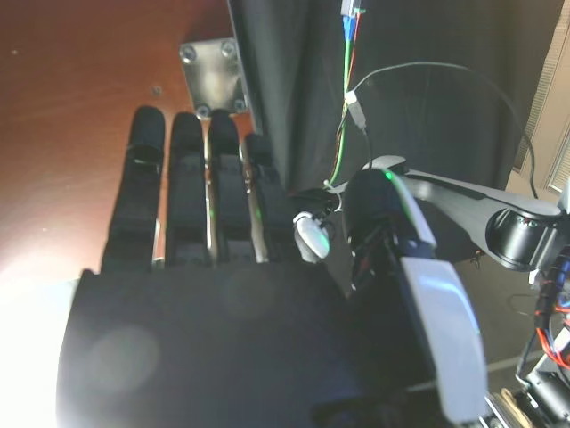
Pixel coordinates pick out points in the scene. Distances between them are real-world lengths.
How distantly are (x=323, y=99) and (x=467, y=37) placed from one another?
45.3cm

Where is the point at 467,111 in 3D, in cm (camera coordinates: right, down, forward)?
(57.0, -37.5, 87.0)

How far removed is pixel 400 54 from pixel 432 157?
34.4cm

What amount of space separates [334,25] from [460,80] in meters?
0.436

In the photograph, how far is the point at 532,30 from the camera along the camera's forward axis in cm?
80.9

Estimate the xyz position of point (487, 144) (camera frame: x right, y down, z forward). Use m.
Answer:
(0.706, -0.301, 0.967)

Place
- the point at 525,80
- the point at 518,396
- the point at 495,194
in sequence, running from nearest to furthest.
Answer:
the point at 518,396 → the point at 495,194 → the point at 525,80

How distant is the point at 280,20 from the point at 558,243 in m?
0.659

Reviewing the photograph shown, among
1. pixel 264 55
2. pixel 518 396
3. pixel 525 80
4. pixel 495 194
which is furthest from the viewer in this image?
pixel 525 80

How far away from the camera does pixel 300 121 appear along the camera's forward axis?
743 millimetres

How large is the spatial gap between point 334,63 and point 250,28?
217mm

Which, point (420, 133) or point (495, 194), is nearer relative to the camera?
point (495, 194)

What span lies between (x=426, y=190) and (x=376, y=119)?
1.154ft

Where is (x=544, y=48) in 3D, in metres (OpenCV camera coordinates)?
(0.838, -0.588, 0.855)

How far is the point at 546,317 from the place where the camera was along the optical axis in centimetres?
25.9

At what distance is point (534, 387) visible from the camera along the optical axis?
29.3 cm

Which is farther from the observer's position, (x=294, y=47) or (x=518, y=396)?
(x=294, y=47)

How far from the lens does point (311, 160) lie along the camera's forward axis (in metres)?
0.805

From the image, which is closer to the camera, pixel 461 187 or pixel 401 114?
pixel 461 187

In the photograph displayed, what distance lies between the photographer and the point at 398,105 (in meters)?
0.786

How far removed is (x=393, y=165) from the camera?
54.0 centimetres

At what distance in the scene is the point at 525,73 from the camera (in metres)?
0.874

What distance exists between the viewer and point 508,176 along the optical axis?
1.090m
